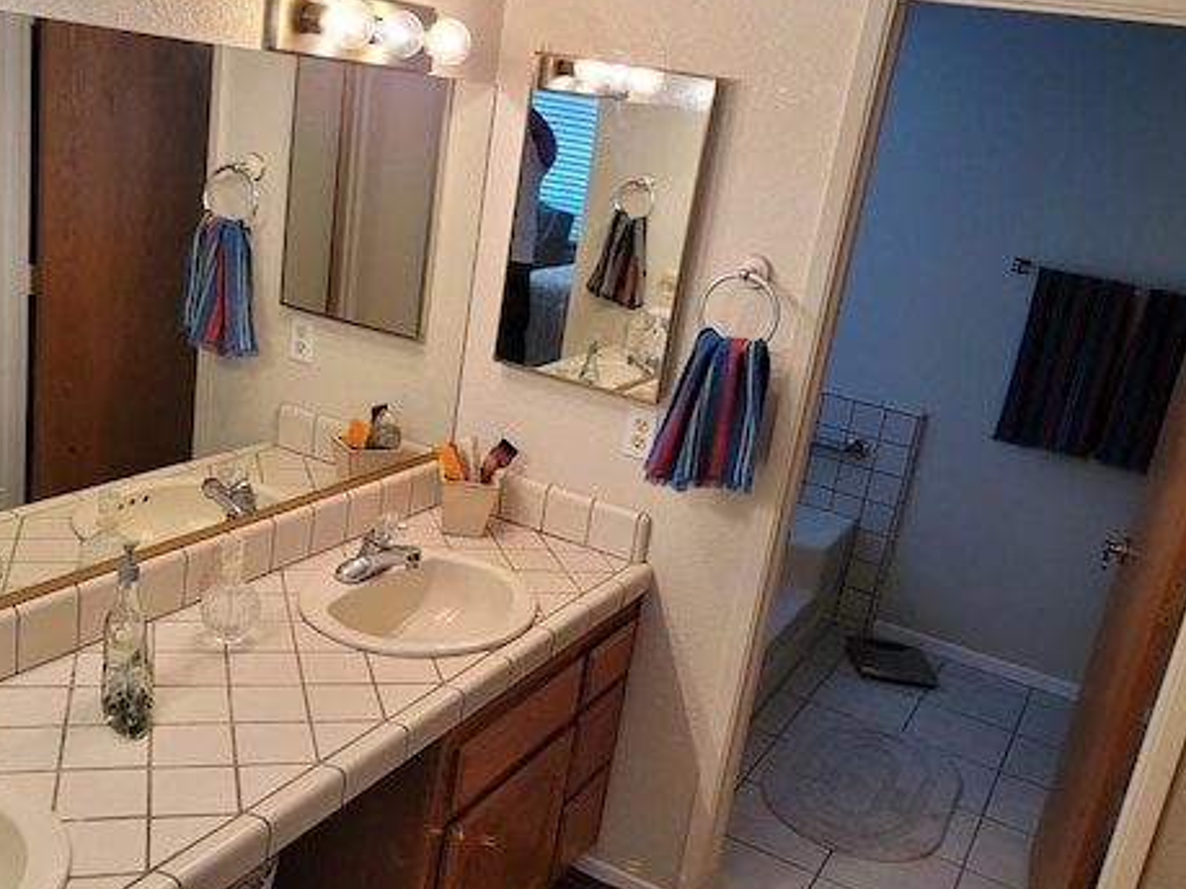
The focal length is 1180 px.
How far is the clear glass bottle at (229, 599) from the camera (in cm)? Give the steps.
Edges: (223, 539), (248, 641)
Real span ~ 17.8 cm
Span in pixels = sqrt((248 - 223)**2 + (641 - 539)**2) = 105 px
Distance from the camera = focal length * real span / span in pixels = 1180 * 17.8 / 105 = 200.0 cm
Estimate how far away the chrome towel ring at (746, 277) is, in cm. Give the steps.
Edges: (767, 258), (767, 344)
Real span ~ 17.0 cm
Span in pixels = 344 - 258 = 86 px
Distance from the camera = focal length * real span / span in pixels = 1180 * 17.0 / 86 = 233.3 cm
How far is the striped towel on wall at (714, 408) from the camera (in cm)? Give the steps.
Edges: (715, 328), (678, 491)
Real span ~ 33.2 cm
Span in pixels = sqrt((715 - 678)**2 + (491 - 328)**2) = 167 px
Distance from the camera = focal length * real span / span in pixels = 1180 * 33.2 / 167 = 234.6 cm
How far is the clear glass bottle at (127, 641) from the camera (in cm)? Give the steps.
Edges: (127, 543), (126, 737)
Real span ~ 27.5 cm
Span in pixels = sqrt((127 - 126)**2 + (737 - 543)**2) = 194 px
Distance from the camera = focal length * real span / span in pixels = 1180 * 27.5 / 194 = 167.3 cm
